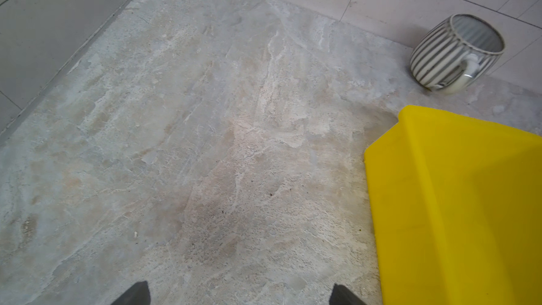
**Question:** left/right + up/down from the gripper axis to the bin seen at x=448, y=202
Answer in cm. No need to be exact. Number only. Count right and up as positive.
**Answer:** (26, -6)

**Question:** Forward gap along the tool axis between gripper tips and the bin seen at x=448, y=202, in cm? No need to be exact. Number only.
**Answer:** 15

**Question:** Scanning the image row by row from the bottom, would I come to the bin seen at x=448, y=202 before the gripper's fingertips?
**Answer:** no

